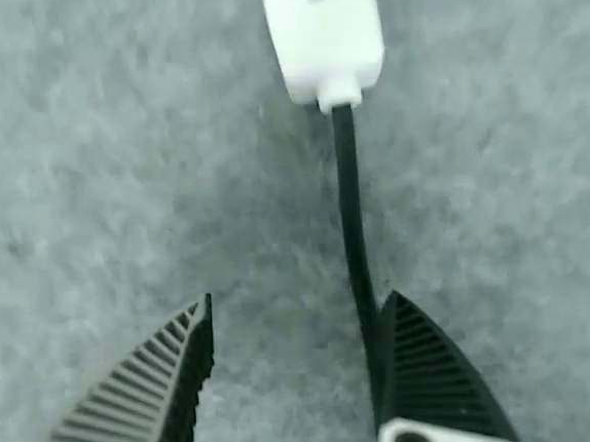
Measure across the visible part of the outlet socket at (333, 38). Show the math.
True size ≈ 2.9 cm
Endpoints: (274, 51), (381, 29)
Size in the image = √((381 − 274)² + (51 − 29)²) = 109 px
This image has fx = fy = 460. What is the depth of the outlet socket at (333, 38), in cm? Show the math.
Distance from the camera = focal length × true size ÷ size in the image = 460 × 2.9 ÷ 109 = 12.2 cm
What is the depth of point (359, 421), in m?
0.136
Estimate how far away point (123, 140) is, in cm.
16.3
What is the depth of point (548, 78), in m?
0.140
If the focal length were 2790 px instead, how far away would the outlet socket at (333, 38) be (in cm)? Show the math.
Distance from the camera = focal length × true size ÷ size in the image = 2790 × 2.9 ÷ 109 = 74.2 cm
